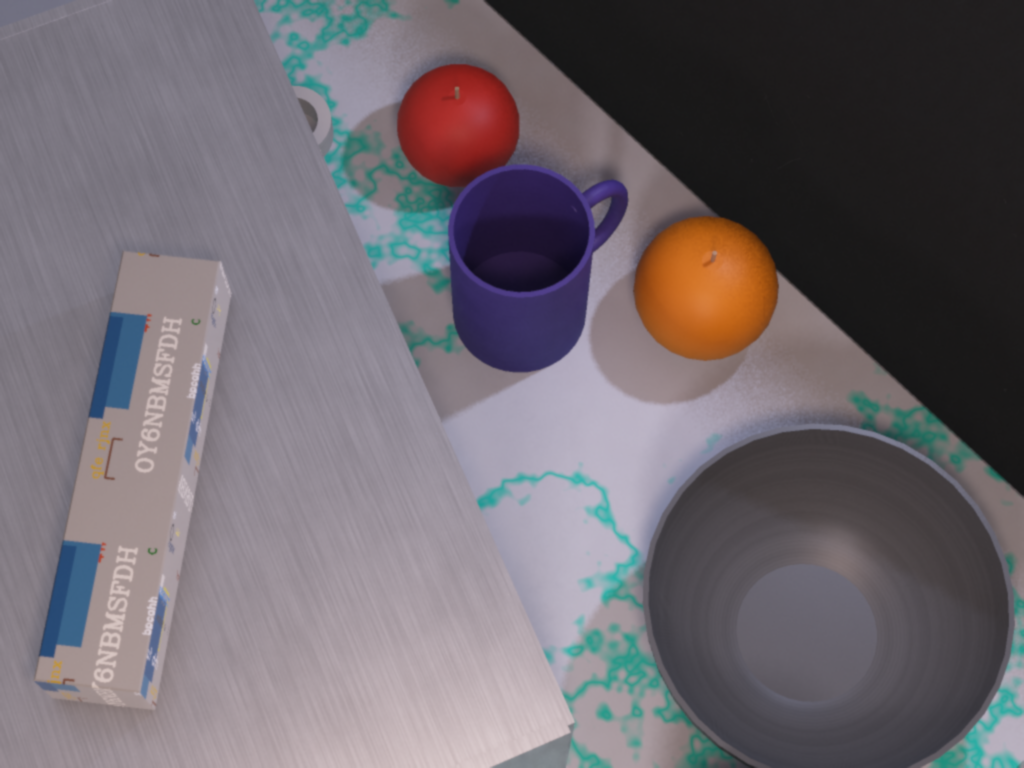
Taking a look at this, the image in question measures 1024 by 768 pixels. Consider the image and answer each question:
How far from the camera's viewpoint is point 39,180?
89.5cm

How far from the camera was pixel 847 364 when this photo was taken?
1.117 metres

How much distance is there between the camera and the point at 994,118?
107.7 cm

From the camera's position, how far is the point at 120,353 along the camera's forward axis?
0.823 m

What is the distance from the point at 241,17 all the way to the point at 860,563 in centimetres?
45.7

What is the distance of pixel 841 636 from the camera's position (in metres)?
1.053

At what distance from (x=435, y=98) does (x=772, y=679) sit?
38.7cm

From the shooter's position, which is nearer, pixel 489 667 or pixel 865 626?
pixel 489 667

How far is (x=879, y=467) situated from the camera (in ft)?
3.404

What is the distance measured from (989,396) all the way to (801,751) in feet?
1.322

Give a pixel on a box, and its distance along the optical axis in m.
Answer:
(135, 483), 0.802 m

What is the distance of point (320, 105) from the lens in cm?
115.5

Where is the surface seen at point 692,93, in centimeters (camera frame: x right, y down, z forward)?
(13.0, -21.0, 135.7)

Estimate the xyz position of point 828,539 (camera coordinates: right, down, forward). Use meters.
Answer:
(0.180, 0.089, 1.069)

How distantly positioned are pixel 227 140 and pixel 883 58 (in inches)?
16.93

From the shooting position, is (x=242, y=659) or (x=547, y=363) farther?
(x=547, y=363)

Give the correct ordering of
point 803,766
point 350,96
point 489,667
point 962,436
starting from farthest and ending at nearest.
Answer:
point 962,436, point 350,96, point 803,766, point 489,667

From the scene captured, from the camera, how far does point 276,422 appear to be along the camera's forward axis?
852 mm
